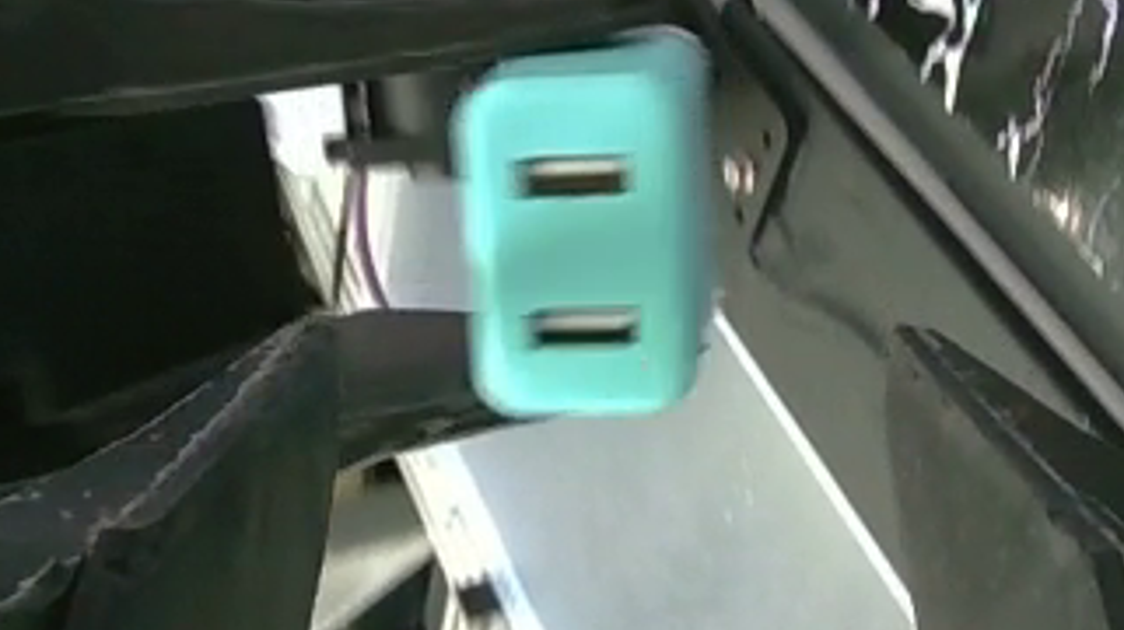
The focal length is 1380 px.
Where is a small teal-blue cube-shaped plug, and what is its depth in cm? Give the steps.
Position in the image: (586, 190)
Opposite edges: (580, 55), (587, 412)
Size in pixels = sqrt((587 - 580)**2 + (412 - 55)**2) = 357 px
True size ~ 4.2 cm
Distance = focal length * true size / size in pixels = 1380 * 4.2 / 357 = 16.2 cm
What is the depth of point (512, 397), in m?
0.163
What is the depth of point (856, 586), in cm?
52.7
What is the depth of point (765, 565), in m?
0.588
